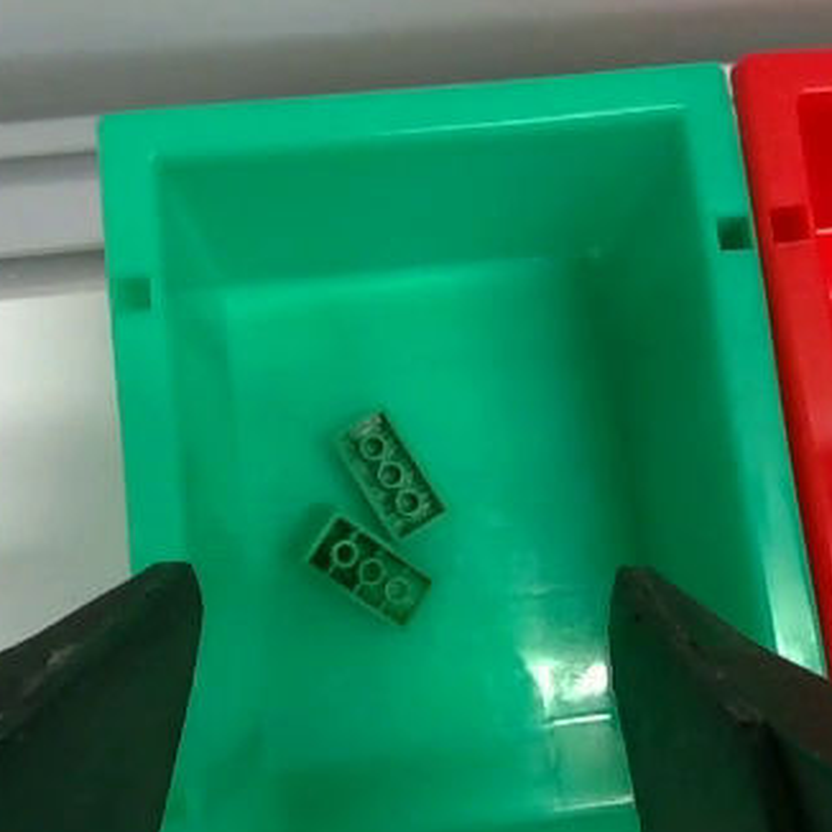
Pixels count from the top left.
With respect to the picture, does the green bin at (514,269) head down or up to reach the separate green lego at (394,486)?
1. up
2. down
2.
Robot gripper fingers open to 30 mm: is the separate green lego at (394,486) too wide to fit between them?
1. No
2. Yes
1.
